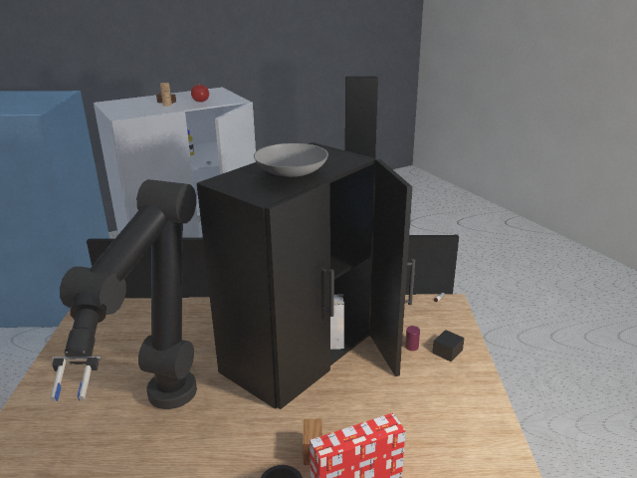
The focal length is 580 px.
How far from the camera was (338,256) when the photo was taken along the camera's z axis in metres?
1.651

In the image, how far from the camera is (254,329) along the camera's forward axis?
4.761ft

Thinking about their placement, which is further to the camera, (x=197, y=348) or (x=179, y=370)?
(x=197, y=348)

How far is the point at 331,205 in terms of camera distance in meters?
1.701

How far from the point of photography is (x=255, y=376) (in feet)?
5.019

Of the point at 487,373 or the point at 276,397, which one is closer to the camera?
the point at 276,397

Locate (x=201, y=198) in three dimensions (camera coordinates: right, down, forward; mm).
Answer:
(-283, -98, 1402)

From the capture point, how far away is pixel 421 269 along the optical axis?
2.185 meters

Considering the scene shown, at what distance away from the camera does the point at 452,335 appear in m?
1.716

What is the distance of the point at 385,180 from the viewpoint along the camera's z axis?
1.489 metres

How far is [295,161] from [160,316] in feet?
1.712

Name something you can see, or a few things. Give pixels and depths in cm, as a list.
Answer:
- cylinder [412, 338]: 170.6 cm
- bowl [291, 158]: 151.4 cm
- box [448, 346]: 166.9 cm

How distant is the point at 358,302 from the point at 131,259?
2.329 feet

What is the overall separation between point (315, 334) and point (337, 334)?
18.2 centimetres

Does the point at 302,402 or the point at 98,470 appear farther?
the point at 302,402

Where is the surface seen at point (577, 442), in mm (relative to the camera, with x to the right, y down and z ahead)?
(1088, 854, 2387)

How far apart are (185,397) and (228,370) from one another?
0.140 metres

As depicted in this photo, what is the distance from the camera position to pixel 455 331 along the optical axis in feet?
5.953
